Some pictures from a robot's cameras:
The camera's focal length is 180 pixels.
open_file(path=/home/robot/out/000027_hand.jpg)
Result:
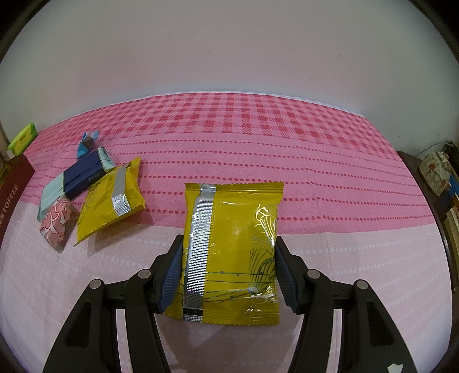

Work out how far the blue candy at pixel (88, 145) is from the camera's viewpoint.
I'd say 195 mm.
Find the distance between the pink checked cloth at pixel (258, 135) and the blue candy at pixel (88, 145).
Around 250 mm, point to point.
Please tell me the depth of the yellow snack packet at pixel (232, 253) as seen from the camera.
The camera is 100 mm from the yellow snack packet at pixel (232, 253).
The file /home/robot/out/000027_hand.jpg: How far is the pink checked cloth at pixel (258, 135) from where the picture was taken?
Somewhere near 214 mm.
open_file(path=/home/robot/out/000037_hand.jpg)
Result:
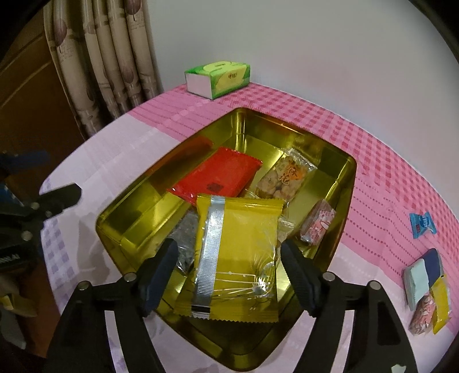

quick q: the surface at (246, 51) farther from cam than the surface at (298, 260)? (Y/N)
Y
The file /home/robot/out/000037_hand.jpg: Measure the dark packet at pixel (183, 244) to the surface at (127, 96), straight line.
Close to 815 mm.
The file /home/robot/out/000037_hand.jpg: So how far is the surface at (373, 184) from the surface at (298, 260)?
I get 230 mm.
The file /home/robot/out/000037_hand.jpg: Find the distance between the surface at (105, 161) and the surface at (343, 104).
Roughly 499 mm in a straight line.
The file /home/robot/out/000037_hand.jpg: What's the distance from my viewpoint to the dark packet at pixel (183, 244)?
About 140 mm from the camera.
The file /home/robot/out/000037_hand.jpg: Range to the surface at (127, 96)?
625 mm from the camera.
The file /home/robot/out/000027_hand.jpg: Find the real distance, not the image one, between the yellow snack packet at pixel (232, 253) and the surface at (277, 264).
roughly 27 mm
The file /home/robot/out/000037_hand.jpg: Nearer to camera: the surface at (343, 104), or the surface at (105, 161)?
Going with the surface at (105, 161).
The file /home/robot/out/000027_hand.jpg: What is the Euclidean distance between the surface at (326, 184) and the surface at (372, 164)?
I'd say 118 mm.
